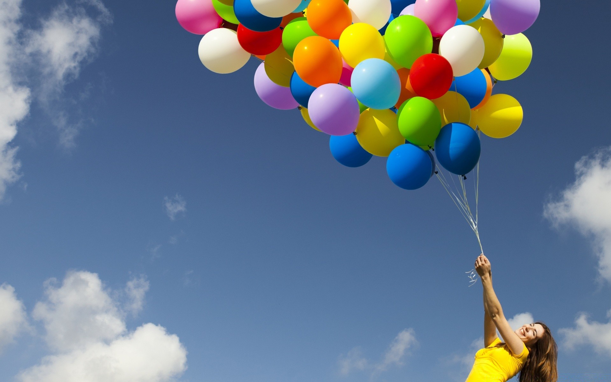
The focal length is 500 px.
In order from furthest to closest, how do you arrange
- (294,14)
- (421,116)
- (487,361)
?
1. (294,14)
2. (421,116)
3. (487,361)

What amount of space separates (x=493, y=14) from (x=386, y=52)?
50.3 inches

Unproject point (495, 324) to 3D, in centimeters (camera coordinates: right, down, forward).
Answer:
(146, 103, 383)

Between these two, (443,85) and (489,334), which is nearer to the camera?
(489,334)

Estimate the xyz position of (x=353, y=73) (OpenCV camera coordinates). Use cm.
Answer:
(49, -122, 514)

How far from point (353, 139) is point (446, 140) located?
1.14 m

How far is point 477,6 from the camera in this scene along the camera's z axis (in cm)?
538

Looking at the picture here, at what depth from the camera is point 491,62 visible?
550cm

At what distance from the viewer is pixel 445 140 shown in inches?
199

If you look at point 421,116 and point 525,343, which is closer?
point 525,343

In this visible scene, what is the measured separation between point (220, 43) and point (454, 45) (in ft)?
8.75

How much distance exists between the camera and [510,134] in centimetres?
580

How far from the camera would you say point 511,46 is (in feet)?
18.9

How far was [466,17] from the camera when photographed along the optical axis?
5.45 m

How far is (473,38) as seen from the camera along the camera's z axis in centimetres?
497

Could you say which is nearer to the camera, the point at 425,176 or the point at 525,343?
the point at 525,343

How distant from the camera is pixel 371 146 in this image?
5.38m

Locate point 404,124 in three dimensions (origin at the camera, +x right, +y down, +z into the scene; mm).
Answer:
(1002, -674, 5023)

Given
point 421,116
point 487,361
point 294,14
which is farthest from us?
point 294,14

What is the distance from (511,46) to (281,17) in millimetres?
2684

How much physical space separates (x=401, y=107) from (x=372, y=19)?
1.01 meters

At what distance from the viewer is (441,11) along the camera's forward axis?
16.7 feet

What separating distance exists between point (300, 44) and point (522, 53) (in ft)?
8.67
